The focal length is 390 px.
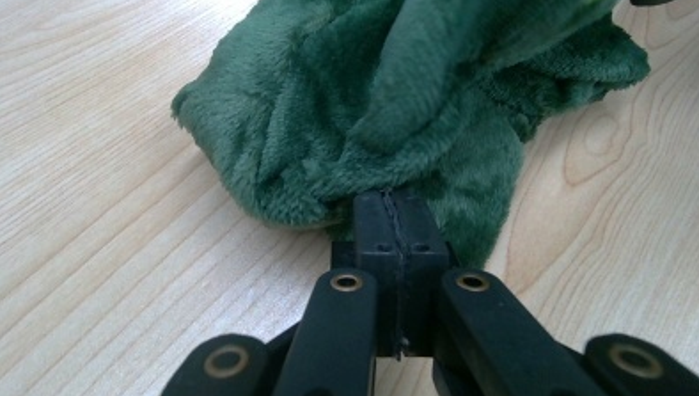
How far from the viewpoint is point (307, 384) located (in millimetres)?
51

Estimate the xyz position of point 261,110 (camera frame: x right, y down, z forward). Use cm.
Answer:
(-2.4, -2.4, 10.5)

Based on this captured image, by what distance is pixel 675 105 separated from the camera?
17.5 cm

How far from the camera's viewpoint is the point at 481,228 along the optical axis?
114mm

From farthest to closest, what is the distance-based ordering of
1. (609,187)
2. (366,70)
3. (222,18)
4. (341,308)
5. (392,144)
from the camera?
(222,18) > (609,187) > (366,70) > (392,144) > (341,308)

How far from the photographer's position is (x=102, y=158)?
0.495 ft

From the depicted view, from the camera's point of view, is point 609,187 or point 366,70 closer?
point 366,70

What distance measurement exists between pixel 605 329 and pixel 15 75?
0.839 ft

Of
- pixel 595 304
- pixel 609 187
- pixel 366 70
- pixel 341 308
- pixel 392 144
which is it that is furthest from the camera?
pixel 609 187

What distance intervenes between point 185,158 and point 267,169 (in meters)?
0.069

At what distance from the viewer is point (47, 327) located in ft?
0.407

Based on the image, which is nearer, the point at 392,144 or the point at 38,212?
the point at 392,144

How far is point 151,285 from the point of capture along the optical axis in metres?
0.131

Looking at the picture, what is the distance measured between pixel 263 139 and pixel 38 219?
101 millimetres

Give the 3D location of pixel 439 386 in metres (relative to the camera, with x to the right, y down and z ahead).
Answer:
(0.017, 0.036, 0.074)

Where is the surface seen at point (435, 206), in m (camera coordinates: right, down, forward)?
(0.023, 0.002, 0.103)

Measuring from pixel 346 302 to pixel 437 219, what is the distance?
4.2 cm

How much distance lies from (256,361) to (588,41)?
0.150m

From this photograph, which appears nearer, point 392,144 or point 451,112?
point 392,144

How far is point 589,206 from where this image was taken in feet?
0.496

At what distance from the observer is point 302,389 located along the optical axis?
5.0 centimetres

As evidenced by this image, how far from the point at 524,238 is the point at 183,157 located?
13.6 centimetres

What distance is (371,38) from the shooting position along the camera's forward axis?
0.111 metres
